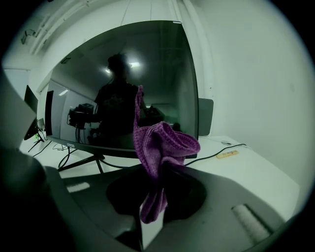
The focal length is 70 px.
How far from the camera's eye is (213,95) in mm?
455

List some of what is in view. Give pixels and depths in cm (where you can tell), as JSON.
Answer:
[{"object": "yellow tag", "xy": [229, 153]}, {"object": "purple knitted cloth", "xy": [159, 145], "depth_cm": 9.7}]

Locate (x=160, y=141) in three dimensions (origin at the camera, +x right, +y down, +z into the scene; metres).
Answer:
(0.004, 0.021, 0.096)

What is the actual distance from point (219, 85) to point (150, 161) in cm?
69.4

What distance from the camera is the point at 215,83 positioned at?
0.439m

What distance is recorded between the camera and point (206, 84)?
0.446 m

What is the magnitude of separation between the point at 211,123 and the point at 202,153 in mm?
320

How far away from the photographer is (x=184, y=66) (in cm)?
11.2

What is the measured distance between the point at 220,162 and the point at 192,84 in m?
0.310

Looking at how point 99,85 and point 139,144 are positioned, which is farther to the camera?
point 99,85

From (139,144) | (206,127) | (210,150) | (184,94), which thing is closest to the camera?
(139,144)

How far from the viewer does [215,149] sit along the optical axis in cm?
32.3

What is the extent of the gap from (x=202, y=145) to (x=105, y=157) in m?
0.499

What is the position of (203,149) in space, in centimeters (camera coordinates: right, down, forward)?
(23.5, 12.5, 33.1)

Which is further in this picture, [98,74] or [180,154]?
[98,74]

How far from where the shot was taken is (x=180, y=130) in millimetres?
120

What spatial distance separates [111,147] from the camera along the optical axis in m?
0.132

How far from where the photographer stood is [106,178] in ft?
0.170
